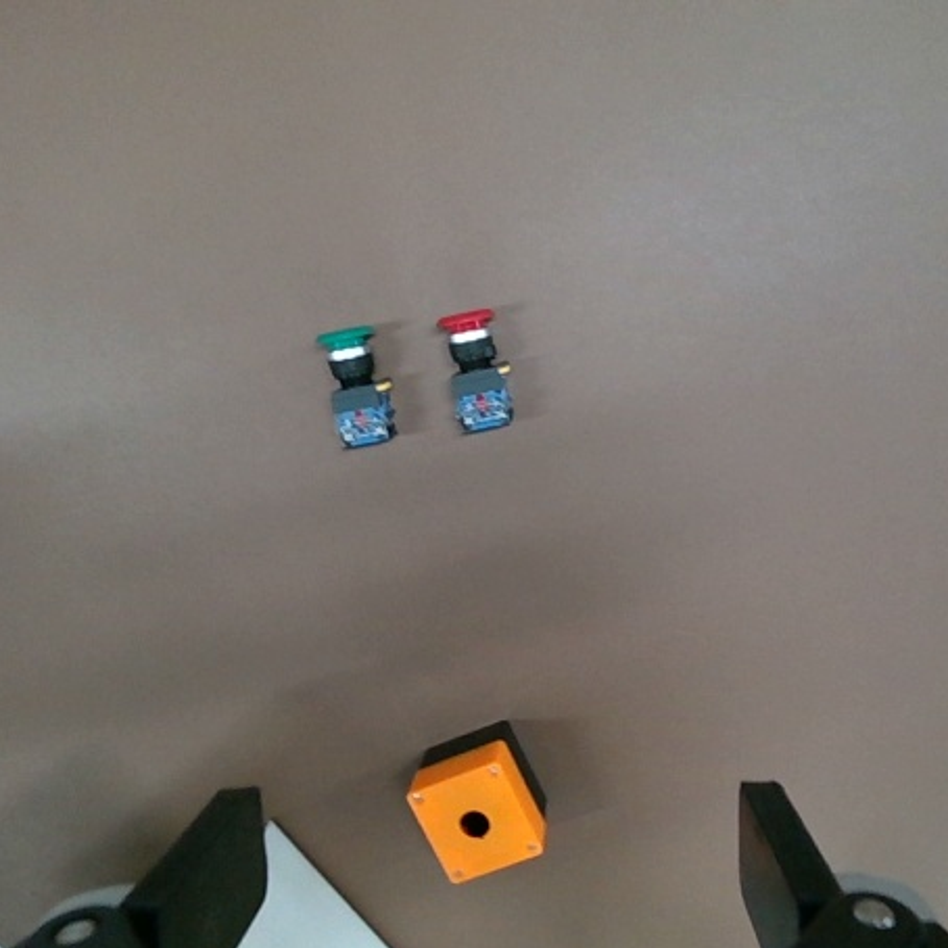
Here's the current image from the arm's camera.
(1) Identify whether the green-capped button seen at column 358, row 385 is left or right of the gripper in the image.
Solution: left
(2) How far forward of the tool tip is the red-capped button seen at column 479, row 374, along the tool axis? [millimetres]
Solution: About 382 mm.
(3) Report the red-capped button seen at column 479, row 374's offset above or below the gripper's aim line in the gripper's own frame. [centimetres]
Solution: Shift 10.1 cm up.
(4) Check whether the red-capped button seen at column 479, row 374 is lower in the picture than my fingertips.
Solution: No.
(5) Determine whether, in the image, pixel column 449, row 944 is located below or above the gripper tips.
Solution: In the image, pixel column 449, row 944 is below the gripper tips.
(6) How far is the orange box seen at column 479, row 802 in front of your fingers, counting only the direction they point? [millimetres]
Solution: About 381 mm along the axis.
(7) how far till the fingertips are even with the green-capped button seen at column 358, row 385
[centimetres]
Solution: Roughly 39.9 cm.
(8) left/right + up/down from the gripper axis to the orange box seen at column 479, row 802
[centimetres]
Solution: The gripper should go 3.9 cm to the left and 19.4 cm down.
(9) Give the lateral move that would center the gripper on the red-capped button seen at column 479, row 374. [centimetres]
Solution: It comes to 3.6 cm to the left.
